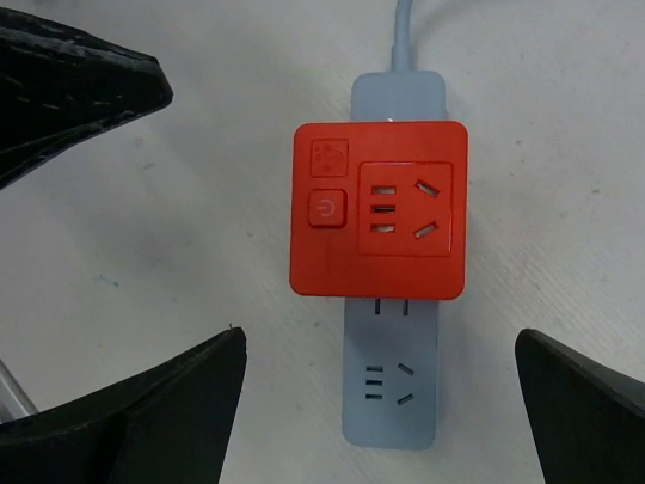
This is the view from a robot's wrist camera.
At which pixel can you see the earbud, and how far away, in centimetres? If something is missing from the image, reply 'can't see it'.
can't see it
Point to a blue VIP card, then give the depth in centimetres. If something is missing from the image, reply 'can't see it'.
can't see it
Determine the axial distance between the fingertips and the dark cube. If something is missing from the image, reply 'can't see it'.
can't see it
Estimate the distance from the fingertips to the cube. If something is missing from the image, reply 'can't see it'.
4.3 cm
